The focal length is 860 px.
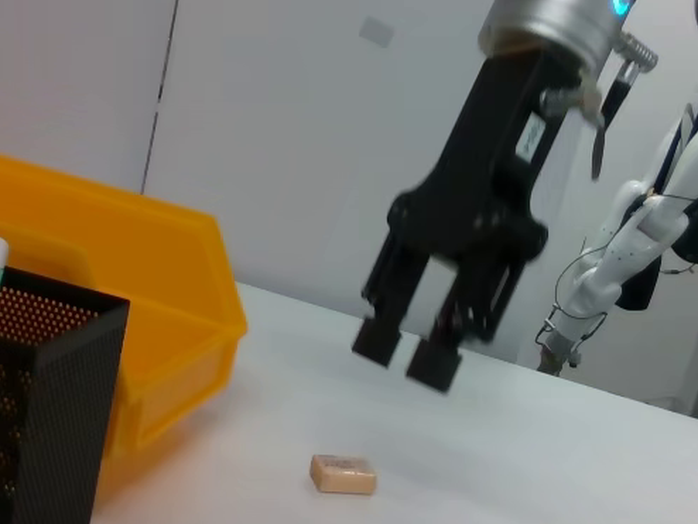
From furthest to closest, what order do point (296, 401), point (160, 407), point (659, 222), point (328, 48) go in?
1. point (659, 222)
2. point (328, 48)
3. point (296, 401)
4. point (160, 407)

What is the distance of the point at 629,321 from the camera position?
2495 millimetres

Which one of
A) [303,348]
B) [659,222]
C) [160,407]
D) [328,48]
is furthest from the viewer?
[659,222]

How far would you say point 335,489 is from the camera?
46.8 centimetres

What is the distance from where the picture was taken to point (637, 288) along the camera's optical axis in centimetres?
192.6

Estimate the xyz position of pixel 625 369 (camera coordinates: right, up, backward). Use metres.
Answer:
(0.799, -0.311, -2.512)

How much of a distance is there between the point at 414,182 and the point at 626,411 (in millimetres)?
270

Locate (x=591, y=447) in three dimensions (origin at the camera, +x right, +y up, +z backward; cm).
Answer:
(17.2, -13.1, -61.6)

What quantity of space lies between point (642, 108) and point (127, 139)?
189.6cm

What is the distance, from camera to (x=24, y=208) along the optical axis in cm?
52.5

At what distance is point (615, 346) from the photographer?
251.4cm

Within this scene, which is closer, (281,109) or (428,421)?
(428,421)

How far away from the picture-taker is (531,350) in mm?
2124

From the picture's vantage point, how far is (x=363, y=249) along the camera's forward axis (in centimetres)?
81.4

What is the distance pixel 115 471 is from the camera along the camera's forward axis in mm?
443

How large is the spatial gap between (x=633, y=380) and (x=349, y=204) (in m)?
1.927

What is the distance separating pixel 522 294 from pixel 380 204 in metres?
0.155

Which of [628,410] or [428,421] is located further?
[628,410]

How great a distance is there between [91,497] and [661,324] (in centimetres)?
232.4

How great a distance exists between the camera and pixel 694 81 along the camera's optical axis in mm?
2351

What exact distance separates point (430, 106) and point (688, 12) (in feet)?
6.042

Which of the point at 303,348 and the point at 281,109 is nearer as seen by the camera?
the point at 303,348

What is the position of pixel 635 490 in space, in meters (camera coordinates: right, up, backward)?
(0.184, -0.148, -0.562)
